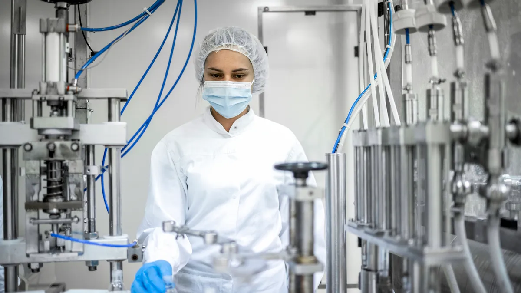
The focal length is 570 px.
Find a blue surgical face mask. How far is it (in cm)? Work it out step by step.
Position in the image: (227, 96)
Endpoints: (202, 93), (251, 99)
Apparent span = √((251 − 202)² + (99 − 93)²) = 49 px
Real span ≈ 14.7 cm
Depth = focal length × real span ÷ apparent span = 570 × 14.7 ÷ 49 = 171.0 cm
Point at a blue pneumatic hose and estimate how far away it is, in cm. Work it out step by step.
Position in the image: (91, 242)
Endpoints: (50, 236), (136, 244)
Apparent span = √((136 − 50)² + (244 − 236)²) = 86 px
Real span ≈ 19.7 cm
Depth = focal length × real span ÷ apparent span = 570 × 19.7 ÷ 86 = 130.6 cm
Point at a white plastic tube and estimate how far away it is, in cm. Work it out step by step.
Position in the image: (52, 57)
Endpoints: (52, 32), (52, 81)
Apparent span = 81 − 32 = 49 px
Real span ≈ 10.8 cm
Depth = focal length × real span ÷ apparent span = 570 × 10.8 ÷ 49 = 125.6 cm
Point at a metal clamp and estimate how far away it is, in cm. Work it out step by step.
Position in the image: (305, 268)
Endpoints: (289, 267), (323, 268)
Apparent span = √((323 − 289)² + (268 − 267)²) = 34 px
Real span ≈ 6.1 cm
Depth = focal length × real span ÷ apparent span = 570 × 6.1 ÷ 34 = 102.3 cm
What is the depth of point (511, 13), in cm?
149.4
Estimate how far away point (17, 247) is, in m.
1.265
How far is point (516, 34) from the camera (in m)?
1.476
